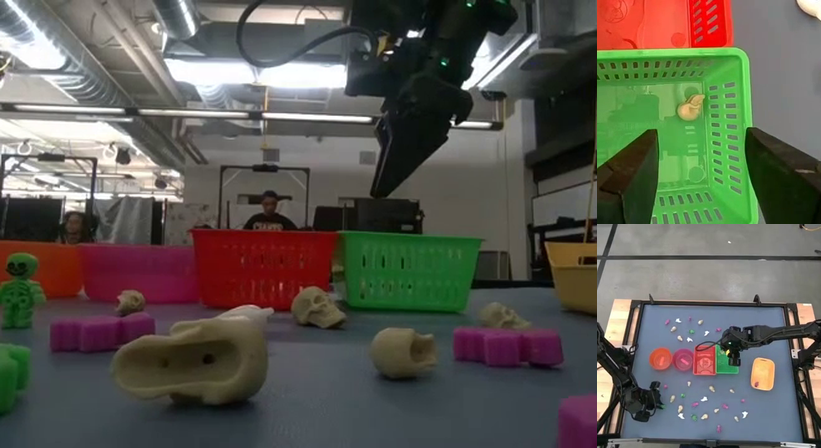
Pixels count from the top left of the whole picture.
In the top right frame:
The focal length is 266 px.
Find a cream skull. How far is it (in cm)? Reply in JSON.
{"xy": [690, 107], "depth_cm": 20.0}
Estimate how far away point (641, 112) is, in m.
0.209
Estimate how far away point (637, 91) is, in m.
0.209
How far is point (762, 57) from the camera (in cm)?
22.8
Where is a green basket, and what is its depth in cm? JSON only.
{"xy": [616, 141], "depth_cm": 20.5}
